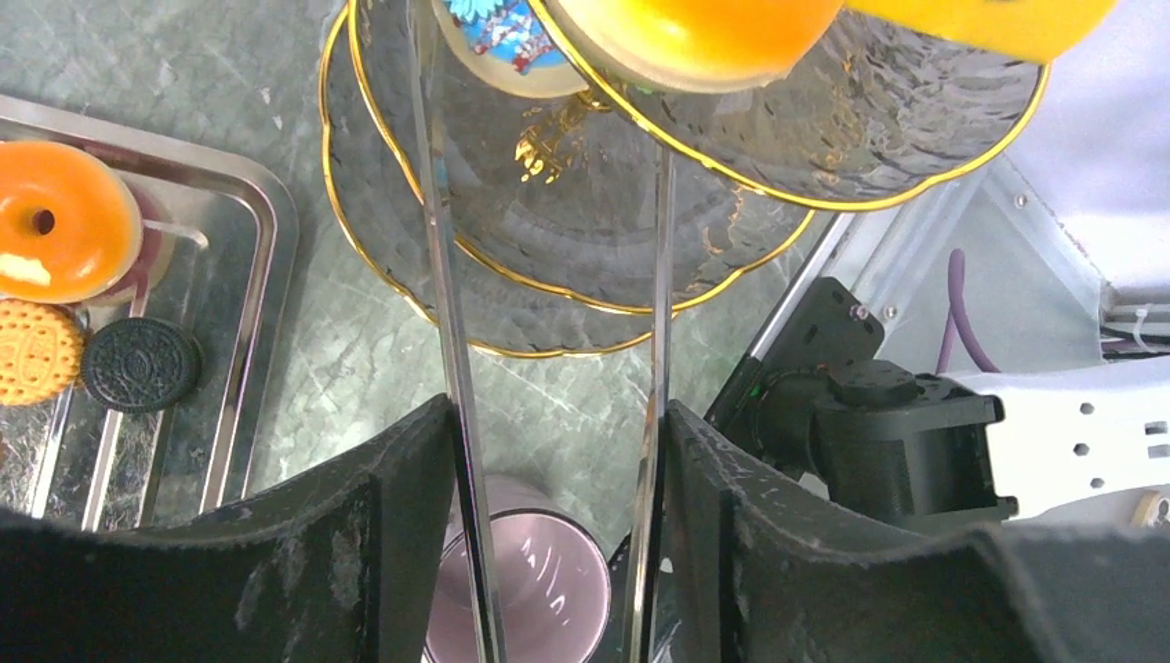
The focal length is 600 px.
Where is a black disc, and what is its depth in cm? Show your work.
Position in the image: (140, 359)
Edges: (141, 318), (141, 412)
Apparent size = 412 - 318 = 94 px
True size ≈ 4.5 cm
Depth = focal length × true size / apparent size = 600 × 4.5 / 94 = 28.7 cm
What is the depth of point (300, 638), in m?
0.063
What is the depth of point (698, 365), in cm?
39.2
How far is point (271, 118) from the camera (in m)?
0.311
